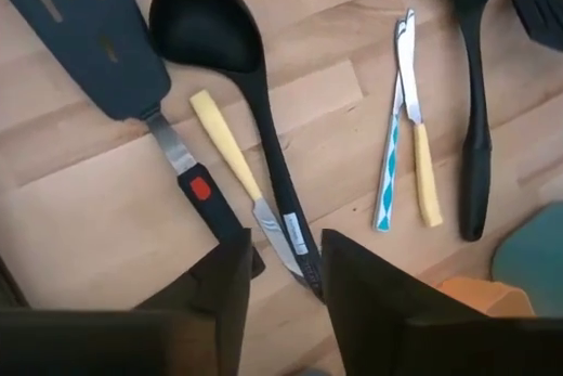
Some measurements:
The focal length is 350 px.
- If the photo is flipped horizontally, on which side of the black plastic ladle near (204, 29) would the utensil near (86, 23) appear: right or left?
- Right
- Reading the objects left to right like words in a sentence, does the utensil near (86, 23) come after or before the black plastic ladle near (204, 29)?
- Before
